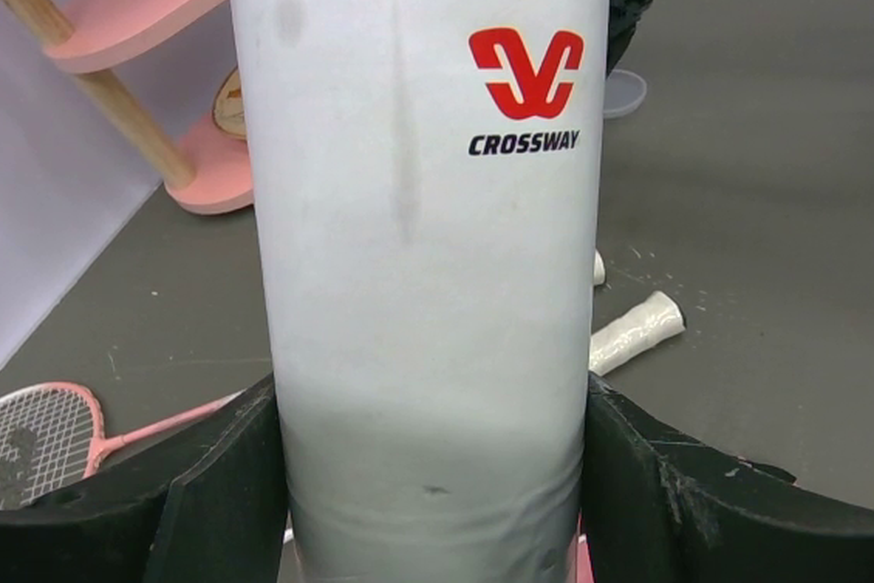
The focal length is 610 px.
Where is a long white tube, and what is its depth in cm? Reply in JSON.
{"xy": [421, 71], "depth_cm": 8.0}
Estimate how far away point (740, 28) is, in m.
0.540
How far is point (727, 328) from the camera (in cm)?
38.7
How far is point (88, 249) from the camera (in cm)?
66.3
